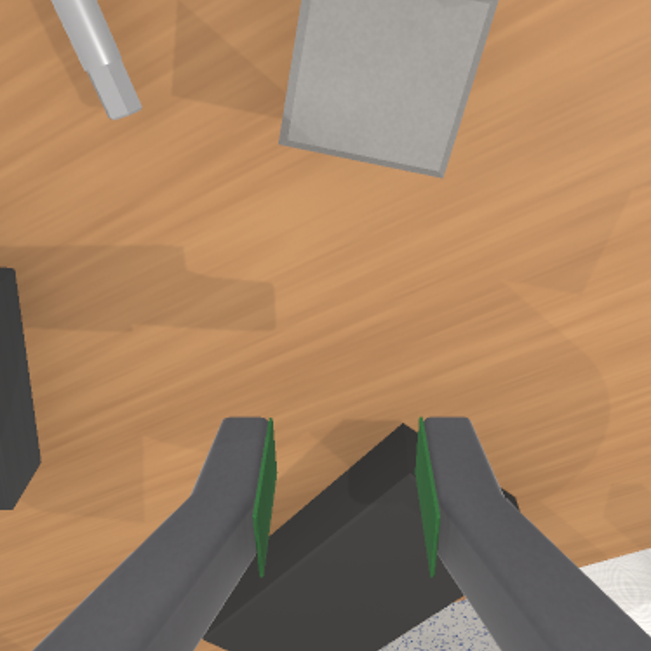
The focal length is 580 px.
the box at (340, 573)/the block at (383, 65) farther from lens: box
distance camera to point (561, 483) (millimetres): 182
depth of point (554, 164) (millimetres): 127
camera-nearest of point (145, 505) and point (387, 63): point (387, 63)
